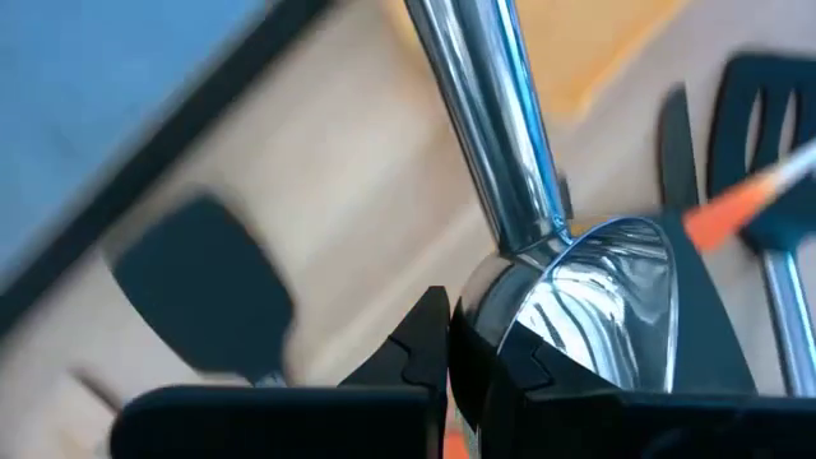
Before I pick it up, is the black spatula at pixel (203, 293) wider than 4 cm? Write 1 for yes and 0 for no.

1

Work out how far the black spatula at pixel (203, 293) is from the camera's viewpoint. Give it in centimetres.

Roughly 24.1 cm

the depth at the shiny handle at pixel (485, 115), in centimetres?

Roughly 7.9 cm

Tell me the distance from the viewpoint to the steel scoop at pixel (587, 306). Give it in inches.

Roughly 4.0 in

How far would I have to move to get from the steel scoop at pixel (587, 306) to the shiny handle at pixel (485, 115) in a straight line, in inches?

Roughly 2.1 in

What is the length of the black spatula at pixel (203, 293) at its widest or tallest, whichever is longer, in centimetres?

Roughly 11.9 cm

